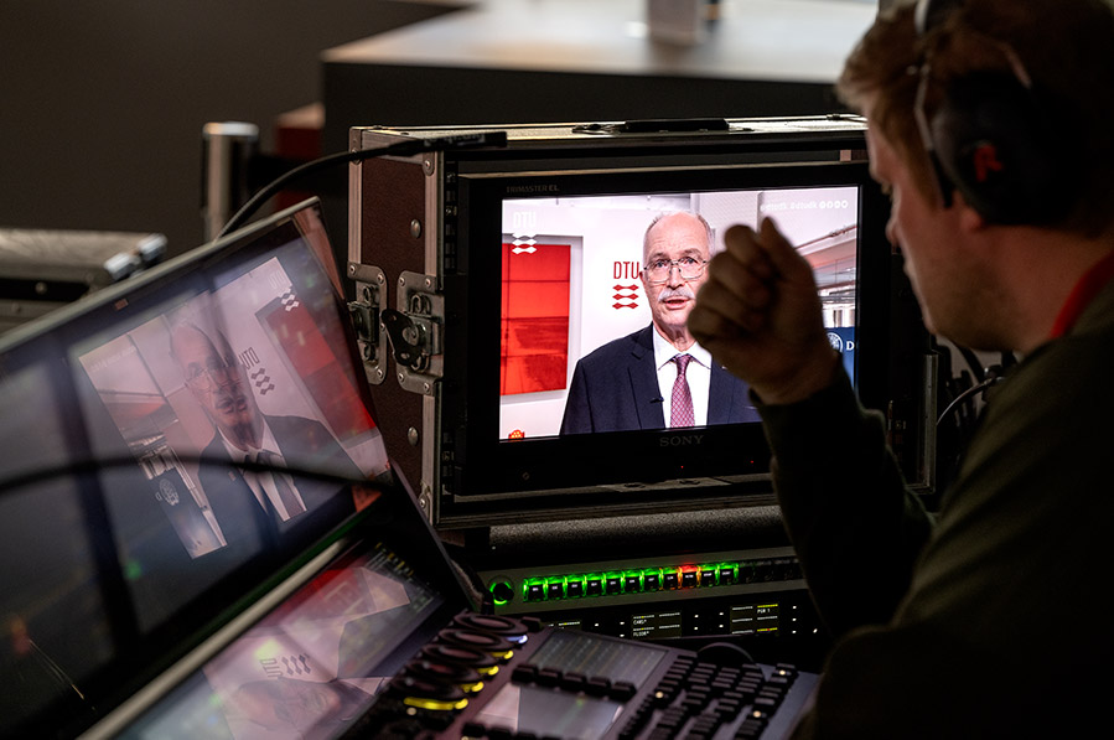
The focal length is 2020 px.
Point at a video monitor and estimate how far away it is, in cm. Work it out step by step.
Position in the image: (602, 319)
Edges: (364, 343), (900, 269)
Size in pixels = sqrt((900 - 364)^2 + (343 - 269)^2) = 541 px
Actual size ≈ 44.2 cm
Depth = focal length * actual size / size in pixels = 2020 * 44.2 / 541 = 165.0 cm
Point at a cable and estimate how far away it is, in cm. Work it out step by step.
Position in the image: (361, 156)
Edges: (217, 233), (504, 132)
Size in pixels = sqrt((504 - 217)^2 + (233 - 132)^2) = 304 px
Actual size ≈ 23.7 cm
Depth = focal length * actual size / size in pixels = 2020 * 23.7 / 304 = 157.5 cm
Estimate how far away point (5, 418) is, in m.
1.19
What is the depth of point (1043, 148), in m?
1.20
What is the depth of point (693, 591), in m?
1.68
